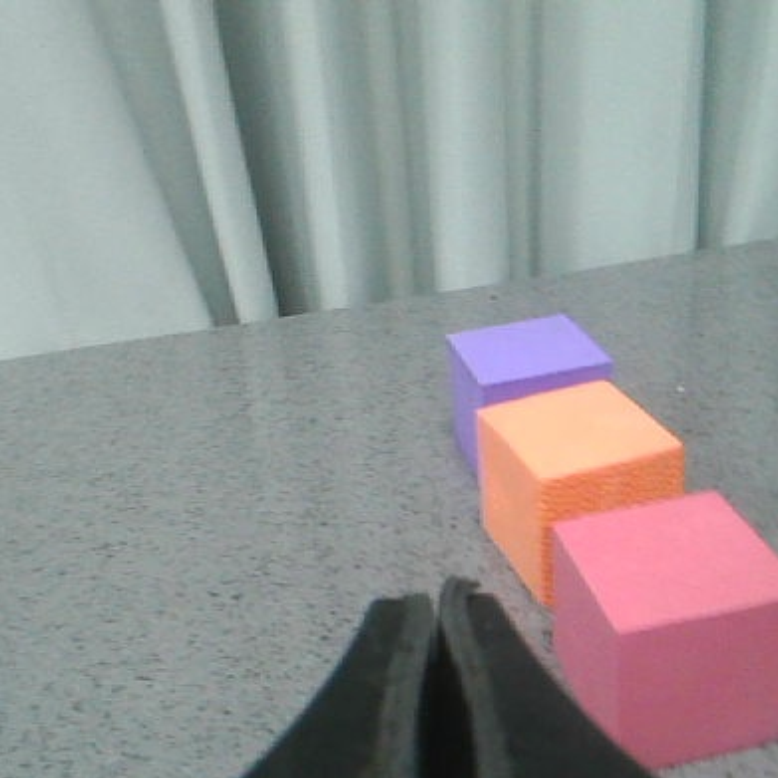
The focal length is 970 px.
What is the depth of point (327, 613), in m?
0.386
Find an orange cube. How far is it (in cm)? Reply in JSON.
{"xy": [570, 452], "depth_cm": 36.4}
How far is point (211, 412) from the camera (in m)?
0.554
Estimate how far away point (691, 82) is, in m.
0.655
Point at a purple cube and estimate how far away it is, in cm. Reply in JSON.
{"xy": [502, 363], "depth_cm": 43.9}
